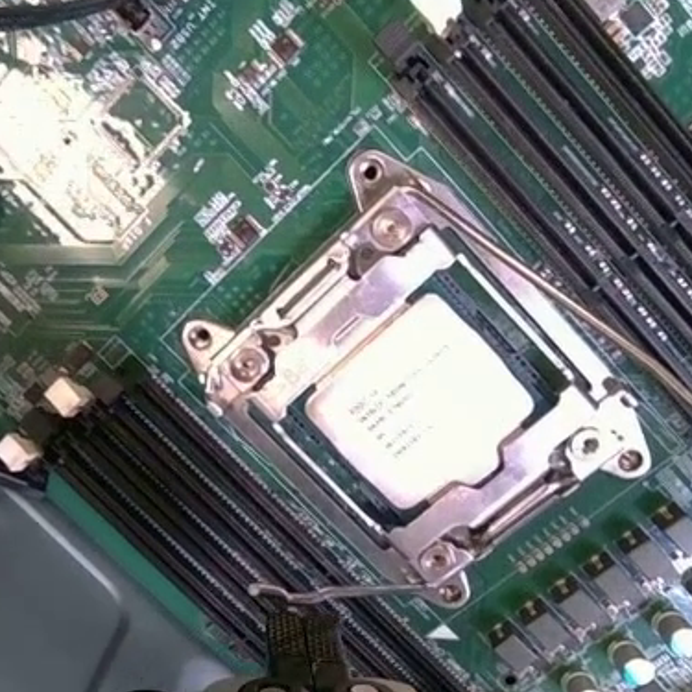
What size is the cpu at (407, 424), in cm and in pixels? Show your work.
Real size: about 4.1 cm
Edges: (357, 470), (492, 349)
Apparent size = sqrt((492 - 357)^2 + (470 - 349)^2) = 181 px
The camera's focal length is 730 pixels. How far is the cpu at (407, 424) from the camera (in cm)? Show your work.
Depth = focal length * real size / apparent size = 730 * 4.1 / 181 = 16.5 cm
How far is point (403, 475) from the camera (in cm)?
17.3
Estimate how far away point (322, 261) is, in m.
0.16
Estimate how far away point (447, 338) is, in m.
0.16
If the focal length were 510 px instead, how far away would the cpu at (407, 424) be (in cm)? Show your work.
Depth = focal length * real size / apparent size = 510 * 4.1 / 181 = 11.6 cm
